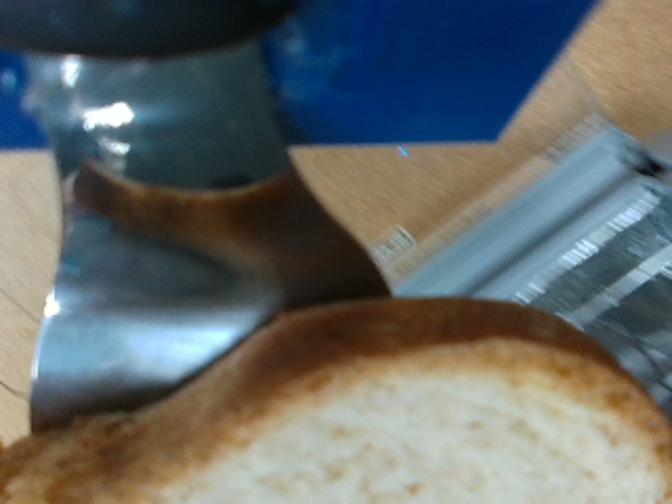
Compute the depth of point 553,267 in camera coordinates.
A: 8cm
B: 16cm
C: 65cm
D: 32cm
D: 32cm
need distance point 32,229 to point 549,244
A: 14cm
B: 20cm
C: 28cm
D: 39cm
C: 28cm
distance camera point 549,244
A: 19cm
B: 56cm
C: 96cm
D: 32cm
D: 32cm
